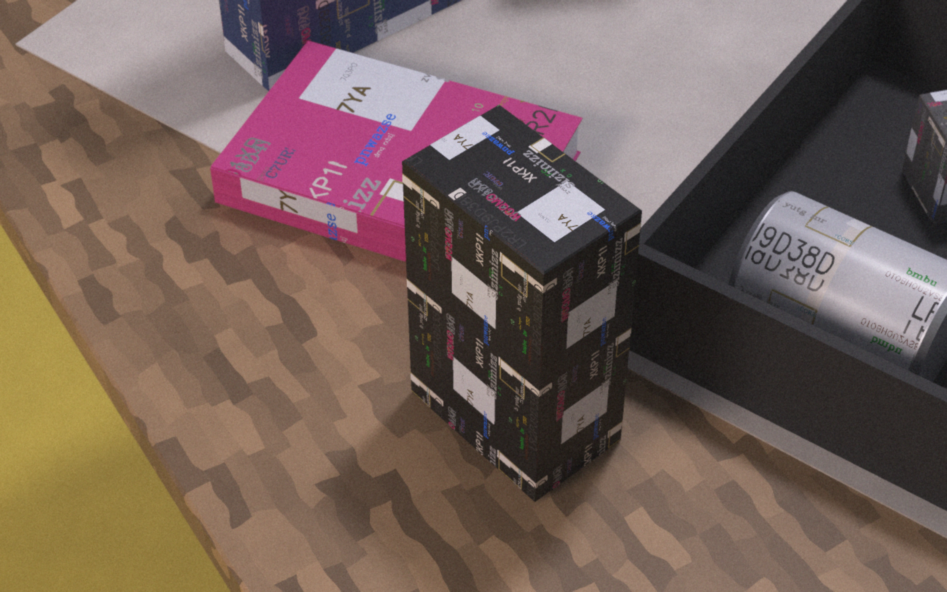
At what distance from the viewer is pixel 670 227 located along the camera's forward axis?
0.952 meters

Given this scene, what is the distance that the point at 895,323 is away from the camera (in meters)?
0.904

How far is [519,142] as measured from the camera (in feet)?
2.771

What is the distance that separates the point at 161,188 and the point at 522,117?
0.714 feet

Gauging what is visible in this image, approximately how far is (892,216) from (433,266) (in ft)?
1.044

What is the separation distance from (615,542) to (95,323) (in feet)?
1.033

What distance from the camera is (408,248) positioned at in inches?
34.51

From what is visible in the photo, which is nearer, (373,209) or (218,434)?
(218,434)

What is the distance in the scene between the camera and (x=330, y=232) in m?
1.033

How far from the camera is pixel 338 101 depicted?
3.528 feet

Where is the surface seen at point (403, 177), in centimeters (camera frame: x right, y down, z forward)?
(-3.3, -5.5, 84.4)

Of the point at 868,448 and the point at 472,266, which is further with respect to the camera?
the point at 868,448

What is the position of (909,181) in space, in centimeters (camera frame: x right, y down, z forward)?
(25.6, -6.7, 106.0)

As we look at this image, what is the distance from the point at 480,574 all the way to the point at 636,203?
275 mm

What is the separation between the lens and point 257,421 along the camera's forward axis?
94.6 centimetres

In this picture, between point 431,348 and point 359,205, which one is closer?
point 431,348

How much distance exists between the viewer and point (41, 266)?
102.4 centimetres
